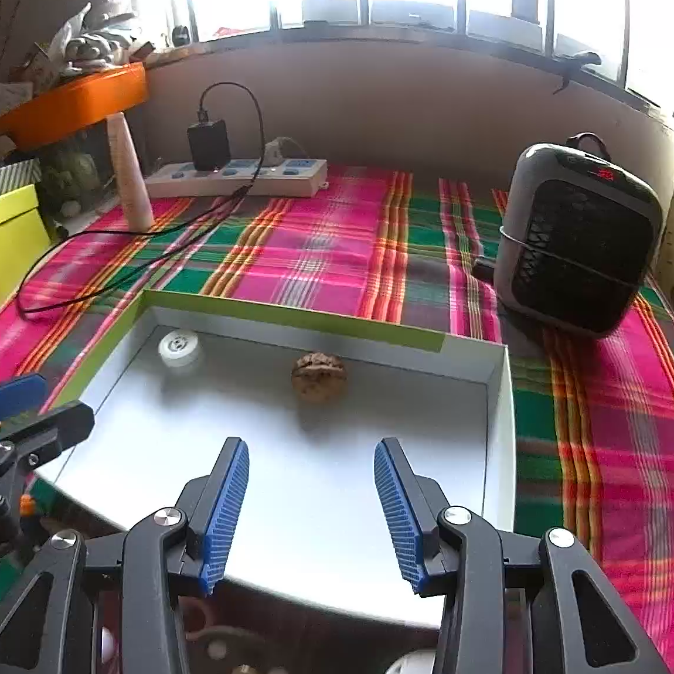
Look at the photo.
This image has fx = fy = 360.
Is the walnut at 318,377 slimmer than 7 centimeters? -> yes
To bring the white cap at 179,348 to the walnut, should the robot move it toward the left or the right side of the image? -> right
